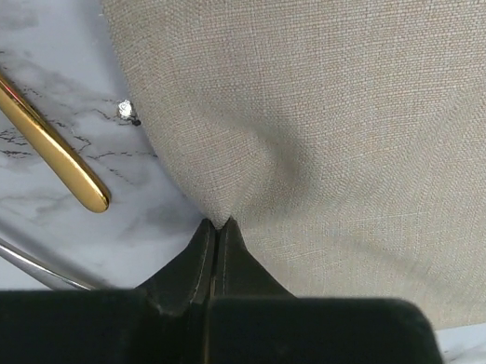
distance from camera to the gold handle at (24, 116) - 4.4 in
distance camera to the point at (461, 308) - 8.0 in
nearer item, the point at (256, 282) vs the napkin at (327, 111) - the point at (256, 282)
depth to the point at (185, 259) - 3.9 in
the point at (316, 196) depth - 5.6 in
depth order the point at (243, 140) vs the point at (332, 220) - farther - the point at (332, 220)
